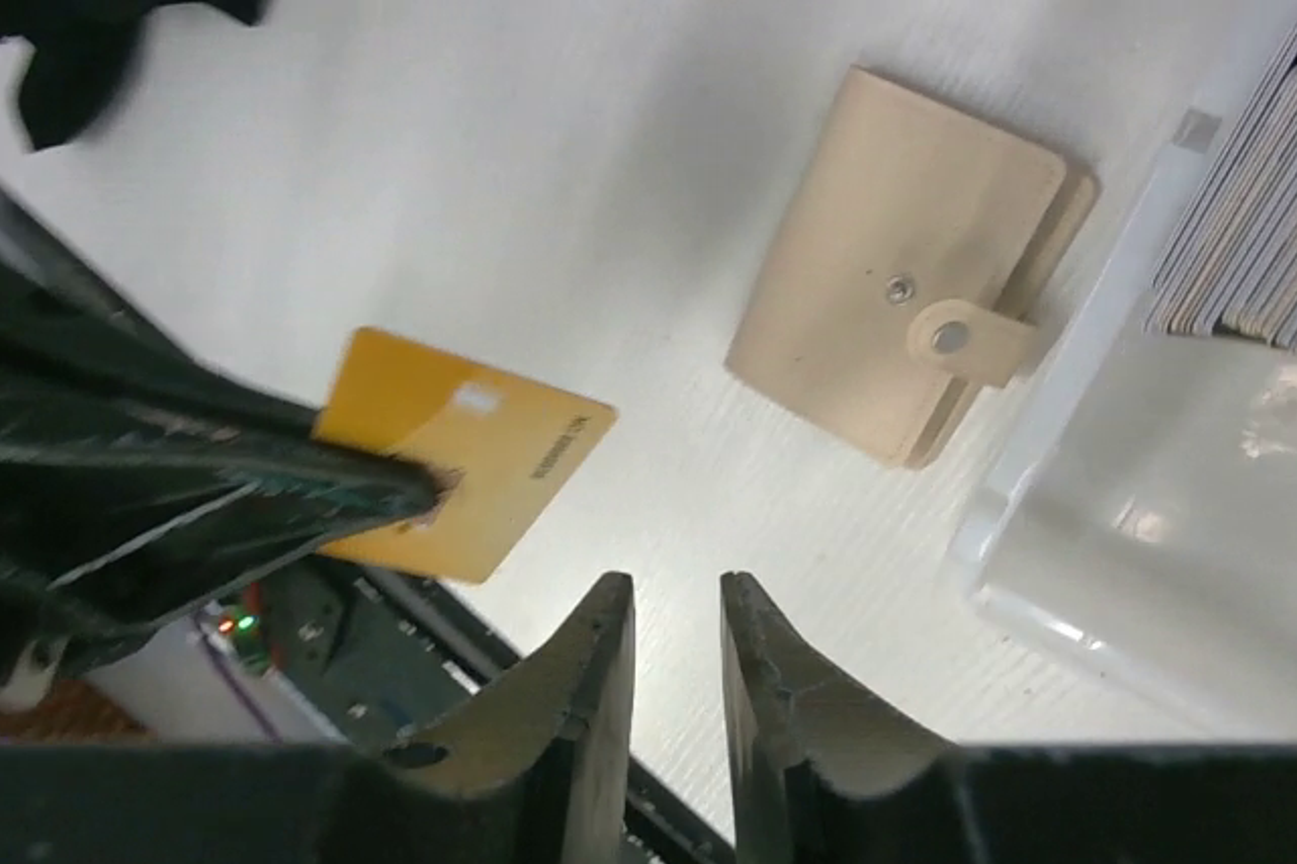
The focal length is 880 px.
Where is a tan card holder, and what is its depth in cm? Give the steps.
Position in the image: (935, 217)
Opposite edges: (842, 435), (977, 119)
Size in pixels = sqrt((977 - 842)^2 + (435 - 119)^2) = 344 px
True size: about 10.1 cm
Distance from the camera = focal length * true size / size in pixels = 880 * 10.1 / 344 = 25.8 cm
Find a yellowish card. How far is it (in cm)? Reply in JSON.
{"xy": [434, 409], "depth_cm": 18.1}
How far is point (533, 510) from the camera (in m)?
0.21
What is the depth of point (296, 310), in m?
0.43
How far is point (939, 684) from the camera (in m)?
0.32
